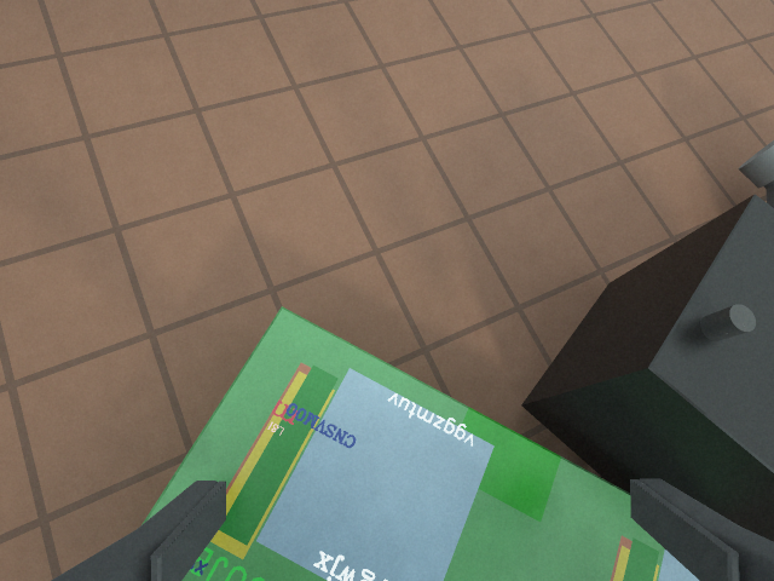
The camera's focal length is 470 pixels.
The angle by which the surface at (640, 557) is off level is 0 deg.
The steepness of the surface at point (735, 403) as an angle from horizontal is 0 deg.
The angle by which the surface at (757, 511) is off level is 90 deg.
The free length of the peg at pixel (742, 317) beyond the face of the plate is 1.0 centimeters.
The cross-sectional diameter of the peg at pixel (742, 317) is 0.7 centimeters.
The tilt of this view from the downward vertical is 23 deg.
